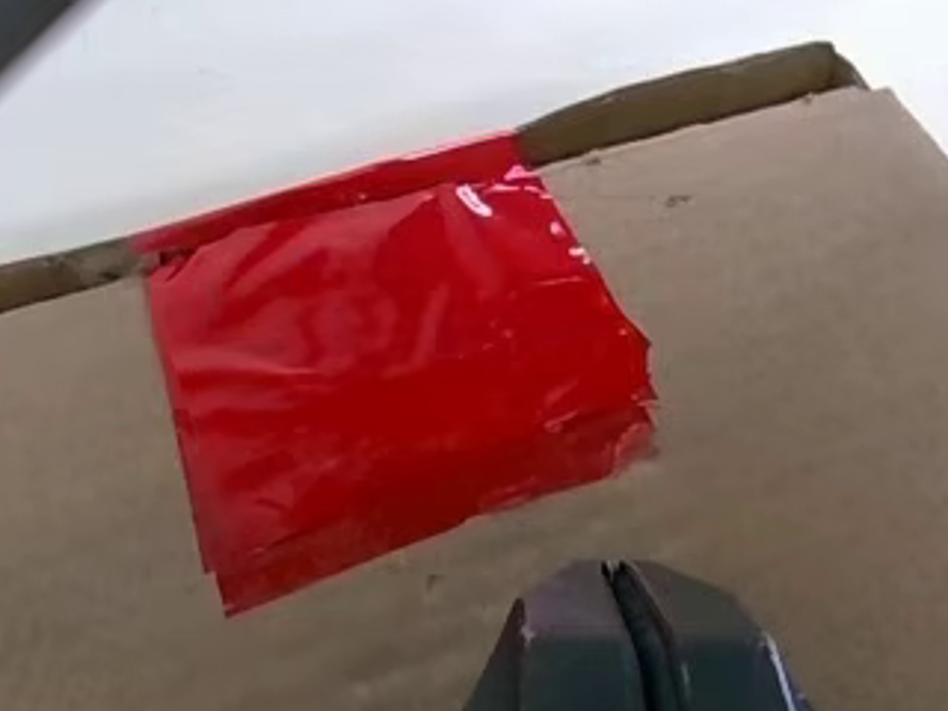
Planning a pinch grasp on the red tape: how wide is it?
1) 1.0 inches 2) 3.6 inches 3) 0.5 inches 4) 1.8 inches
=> 4
